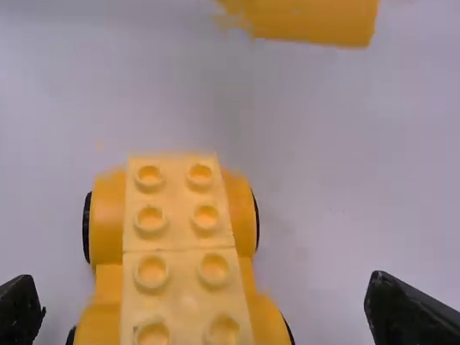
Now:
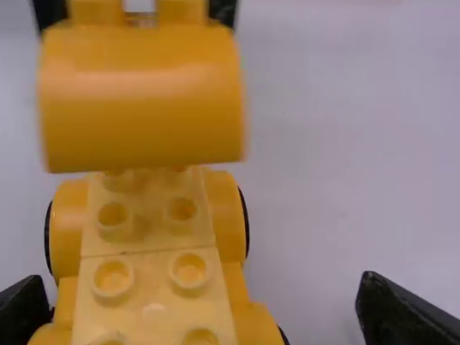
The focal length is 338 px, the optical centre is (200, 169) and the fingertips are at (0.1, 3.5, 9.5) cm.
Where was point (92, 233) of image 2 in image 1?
[131, 231]
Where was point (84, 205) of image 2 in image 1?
[122, 204]
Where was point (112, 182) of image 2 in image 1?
[147, 187]
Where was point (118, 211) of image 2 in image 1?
[153, 212]
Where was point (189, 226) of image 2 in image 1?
[213, 229]
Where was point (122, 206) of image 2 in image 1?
[156, 209]
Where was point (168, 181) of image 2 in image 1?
[194, 187]
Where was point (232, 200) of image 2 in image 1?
[246, 202]
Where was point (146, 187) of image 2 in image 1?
[176, 192]
